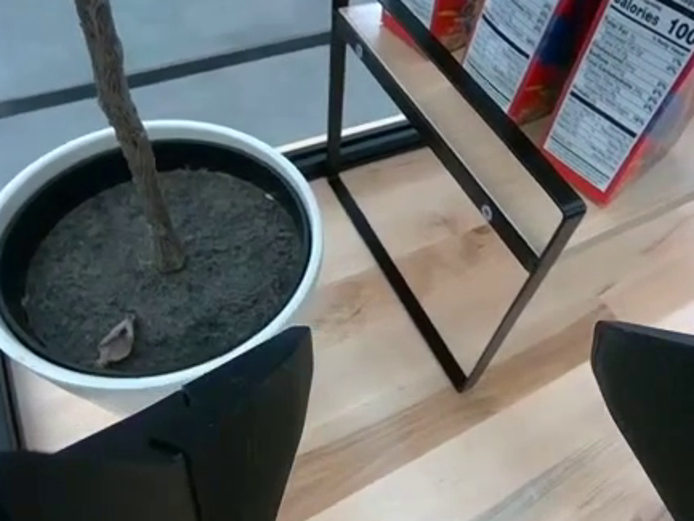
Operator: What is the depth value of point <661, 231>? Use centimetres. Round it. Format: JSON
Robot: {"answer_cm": 42}
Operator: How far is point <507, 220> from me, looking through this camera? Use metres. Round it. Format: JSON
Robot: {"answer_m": 0.22}
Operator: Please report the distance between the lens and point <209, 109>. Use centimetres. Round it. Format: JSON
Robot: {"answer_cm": 168}
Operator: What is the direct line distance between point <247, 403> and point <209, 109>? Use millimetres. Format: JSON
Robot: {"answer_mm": 1727}
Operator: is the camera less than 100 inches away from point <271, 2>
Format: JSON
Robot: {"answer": true}
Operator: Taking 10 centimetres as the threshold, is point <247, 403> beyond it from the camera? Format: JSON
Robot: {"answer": false}
